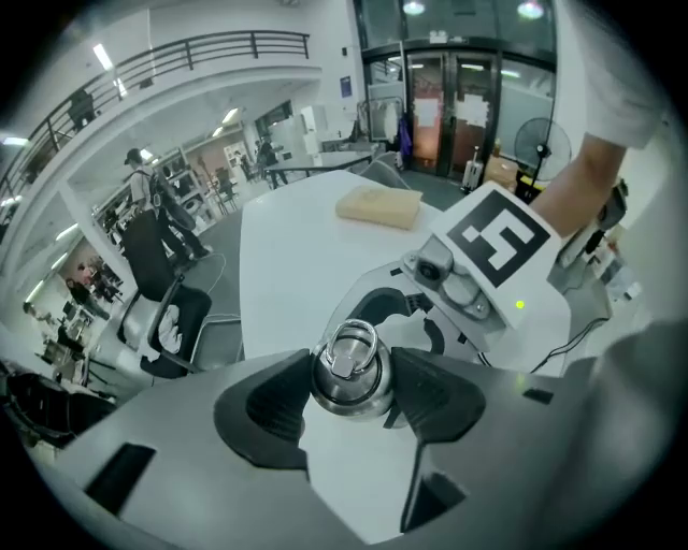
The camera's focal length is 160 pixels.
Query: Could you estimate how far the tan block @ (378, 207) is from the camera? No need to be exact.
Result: ~49 centimeters
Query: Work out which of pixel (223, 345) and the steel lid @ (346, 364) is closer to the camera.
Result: the steel lid @ (346, 364)
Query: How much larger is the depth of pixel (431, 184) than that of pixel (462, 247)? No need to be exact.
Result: ~280 centimeters
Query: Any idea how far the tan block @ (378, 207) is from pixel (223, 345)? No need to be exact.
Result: ~156 centimeters
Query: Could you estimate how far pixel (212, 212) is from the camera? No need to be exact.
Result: ~302 centimeters
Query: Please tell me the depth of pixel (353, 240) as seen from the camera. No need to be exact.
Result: ~47 centimeters
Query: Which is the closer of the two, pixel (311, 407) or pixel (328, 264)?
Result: pixel (311, 407)
